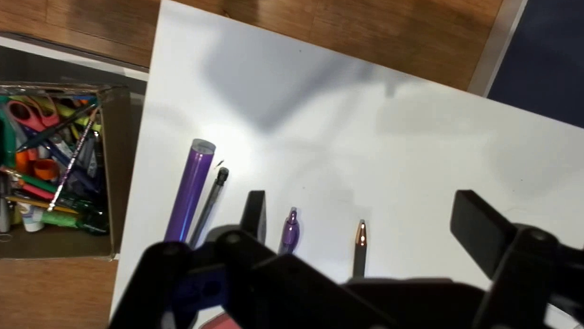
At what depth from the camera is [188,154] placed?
27.0cm

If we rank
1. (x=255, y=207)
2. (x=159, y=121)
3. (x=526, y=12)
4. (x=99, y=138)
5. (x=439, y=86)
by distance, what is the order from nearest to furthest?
(x=255, y=207)
(x=159, y=121)
(x=439, y=86)
(x=99, y=138)
(x=526, y=12)

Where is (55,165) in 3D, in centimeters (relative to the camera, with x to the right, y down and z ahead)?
(-33.5, 0.2, 49.4)

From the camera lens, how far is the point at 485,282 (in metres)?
0.363

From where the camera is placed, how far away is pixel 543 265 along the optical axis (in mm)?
92

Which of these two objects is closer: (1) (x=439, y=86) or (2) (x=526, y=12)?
(1) (x=439, y=86)

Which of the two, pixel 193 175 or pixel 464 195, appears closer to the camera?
pixel 464 195

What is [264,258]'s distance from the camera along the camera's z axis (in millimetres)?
98

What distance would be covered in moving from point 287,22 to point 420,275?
87.6 centimetres

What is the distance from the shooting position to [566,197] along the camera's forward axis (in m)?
0.350

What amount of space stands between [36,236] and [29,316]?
2.718 ft

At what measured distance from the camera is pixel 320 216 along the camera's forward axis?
31.6 cm

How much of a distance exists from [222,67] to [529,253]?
0.230 m

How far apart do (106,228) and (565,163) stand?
584 mm

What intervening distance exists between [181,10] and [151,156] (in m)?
0.113

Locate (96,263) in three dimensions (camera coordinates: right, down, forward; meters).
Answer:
(-0.603, 0.306, 1.074)

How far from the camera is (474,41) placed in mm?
1128

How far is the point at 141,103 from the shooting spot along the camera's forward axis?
0.613m

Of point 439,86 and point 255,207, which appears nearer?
point 255,207

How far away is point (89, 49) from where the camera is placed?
0.903 meters

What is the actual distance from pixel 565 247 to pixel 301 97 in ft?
0.672

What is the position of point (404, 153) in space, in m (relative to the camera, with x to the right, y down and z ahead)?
(0.100, -0.010, 0.310)

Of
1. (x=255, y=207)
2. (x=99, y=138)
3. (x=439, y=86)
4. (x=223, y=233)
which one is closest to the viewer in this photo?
(x=223, y=233)
